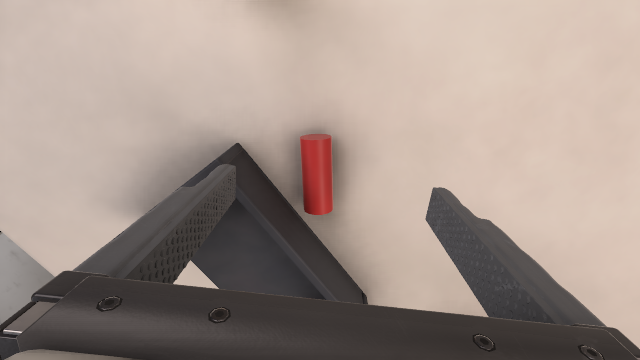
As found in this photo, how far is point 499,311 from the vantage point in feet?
0.40

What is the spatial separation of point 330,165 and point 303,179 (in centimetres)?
2.5

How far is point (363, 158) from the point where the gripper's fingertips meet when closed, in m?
0.08

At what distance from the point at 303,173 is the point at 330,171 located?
0.88 inches

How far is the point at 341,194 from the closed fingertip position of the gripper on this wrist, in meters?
0.08

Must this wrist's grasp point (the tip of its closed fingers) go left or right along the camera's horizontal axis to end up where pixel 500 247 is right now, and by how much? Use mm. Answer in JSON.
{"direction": "right", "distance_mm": 69}

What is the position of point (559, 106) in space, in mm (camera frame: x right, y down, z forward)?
(194, -60, 253)

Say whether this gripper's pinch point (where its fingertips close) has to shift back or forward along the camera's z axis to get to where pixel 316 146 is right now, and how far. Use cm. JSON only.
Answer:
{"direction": "forward", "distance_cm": 3.6}

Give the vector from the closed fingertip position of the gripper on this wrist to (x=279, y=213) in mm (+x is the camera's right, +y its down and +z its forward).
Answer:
(-42, 19, 51)

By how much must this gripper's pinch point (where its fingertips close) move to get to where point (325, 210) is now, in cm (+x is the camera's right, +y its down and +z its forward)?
(-0.4, 1.7, 5.5)

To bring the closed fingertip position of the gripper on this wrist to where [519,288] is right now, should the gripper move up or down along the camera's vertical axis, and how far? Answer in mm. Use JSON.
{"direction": "down", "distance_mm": 30}

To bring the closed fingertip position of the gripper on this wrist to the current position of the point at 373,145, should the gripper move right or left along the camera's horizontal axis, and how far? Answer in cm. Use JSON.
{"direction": "right", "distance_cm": 3.8}

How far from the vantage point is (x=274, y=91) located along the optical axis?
25.5 centimetres

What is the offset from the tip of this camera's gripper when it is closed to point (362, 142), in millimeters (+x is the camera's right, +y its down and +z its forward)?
(28, -41, 59)

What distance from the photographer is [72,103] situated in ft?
0.86

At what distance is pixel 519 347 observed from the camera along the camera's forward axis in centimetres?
6.9

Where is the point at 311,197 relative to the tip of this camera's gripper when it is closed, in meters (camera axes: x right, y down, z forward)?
(-0.015, 0.006, 0.051)

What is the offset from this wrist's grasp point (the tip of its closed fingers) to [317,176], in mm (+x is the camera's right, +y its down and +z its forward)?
(-10, -11, 44)

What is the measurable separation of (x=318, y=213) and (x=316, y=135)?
6.5cm

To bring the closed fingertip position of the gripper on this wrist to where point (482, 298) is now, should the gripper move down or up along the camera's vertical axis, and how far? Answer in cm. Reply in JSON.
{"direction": "down", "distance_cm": 4.2}
